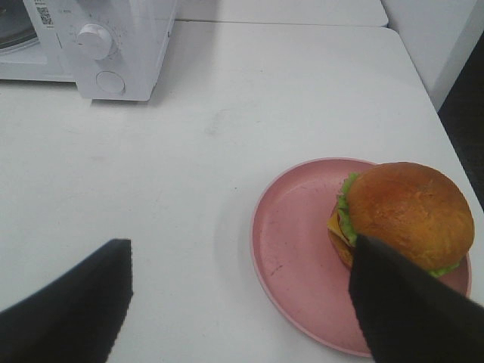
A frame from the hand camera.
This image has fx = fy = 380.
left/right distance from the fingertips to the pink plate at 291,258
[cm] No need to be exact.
5 cm right
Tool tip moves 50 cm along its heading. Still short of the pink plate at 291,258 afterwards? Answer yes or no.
No
